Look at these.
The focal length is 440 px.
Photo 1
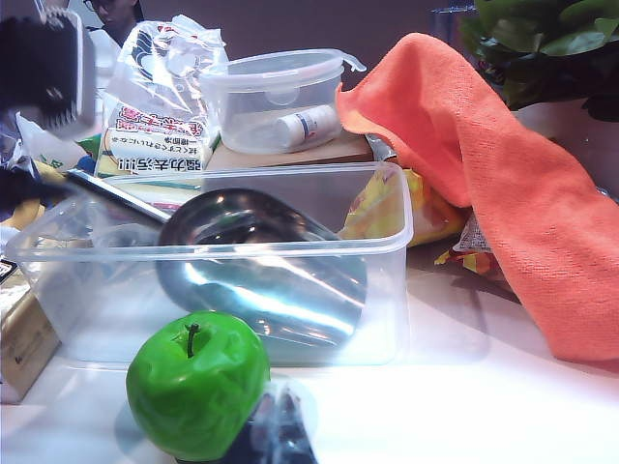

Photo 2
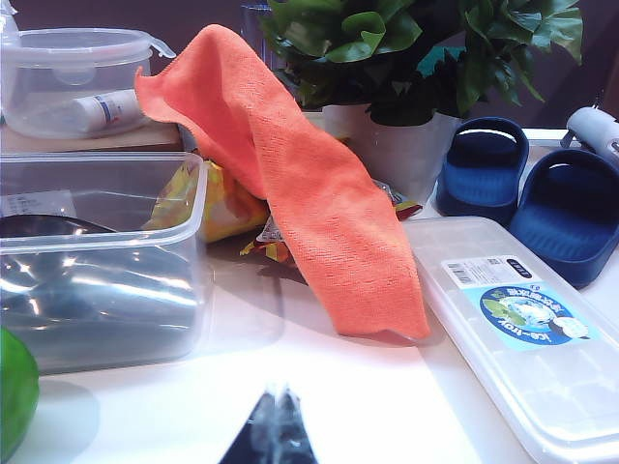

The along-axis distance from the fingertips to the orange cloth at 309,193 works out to 23.8 centimetres.
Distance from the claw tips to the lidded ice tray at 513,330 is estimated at 24.4 centimetres.
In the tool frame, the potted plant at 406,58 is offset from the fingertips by 7.5 centimetres to the right, 1.5 centimetres up and 31.0 centimetres forward.
